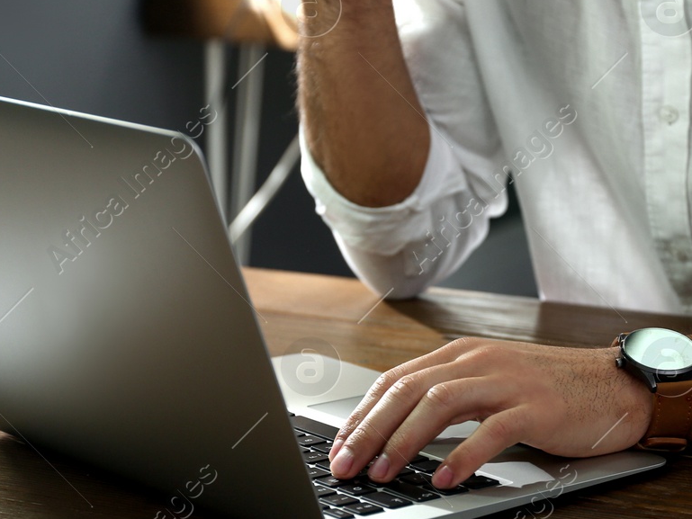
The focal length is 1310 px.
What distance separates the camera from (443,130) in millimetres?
1376

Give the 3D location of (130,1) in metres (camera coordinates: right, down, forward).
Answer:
(-0.40, -0.48, 2.46)

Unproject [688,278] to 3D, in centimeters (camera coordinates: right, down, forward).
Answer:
(34, 2, 127)

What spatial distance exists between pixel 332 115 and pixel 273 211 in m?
1.65

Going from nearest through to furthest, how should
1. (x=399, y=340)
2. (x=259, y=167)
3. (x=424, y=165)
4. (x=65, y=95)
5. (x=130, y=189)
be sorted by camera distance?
(x=130, y=189), (x=399, y=340), (x=424, y=165), (x=65, y=95), (x=259, y=167)

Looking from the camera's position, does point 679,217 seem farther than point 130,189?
Yes

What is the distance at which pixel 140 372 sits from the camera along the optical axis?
72 cm

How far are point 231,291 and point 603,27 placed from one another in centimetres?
74

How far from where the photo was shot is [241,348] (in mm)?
649

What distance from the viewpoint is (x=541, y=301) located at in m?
1.16

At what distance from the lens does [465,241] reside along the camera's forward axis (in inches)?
54.3

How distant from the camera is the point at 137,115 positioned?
2.55m

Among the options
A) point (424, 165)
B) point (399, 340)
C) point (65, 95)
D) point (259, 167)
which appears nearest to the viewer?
point (399, 340)

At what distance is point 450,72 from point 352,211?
0.65ft

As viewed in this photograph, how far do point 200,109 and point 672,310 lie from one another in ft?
4.99

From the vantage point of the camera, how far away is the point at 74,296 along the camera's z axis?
73 centimetres

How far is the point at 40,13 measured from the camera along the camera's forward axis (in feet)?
7.30

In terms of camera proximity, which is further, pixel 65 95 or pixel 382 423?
pixel 65 95

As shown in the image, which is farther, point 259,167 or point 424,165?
point 259,167

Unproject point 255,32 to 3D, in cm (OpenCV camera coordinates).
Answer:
(-17, -42, 242)

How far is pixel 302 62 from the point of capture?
50.6 inches

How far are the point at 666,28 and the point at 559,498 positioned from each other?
0.58m

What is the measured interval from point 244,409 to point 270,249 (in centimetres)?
226
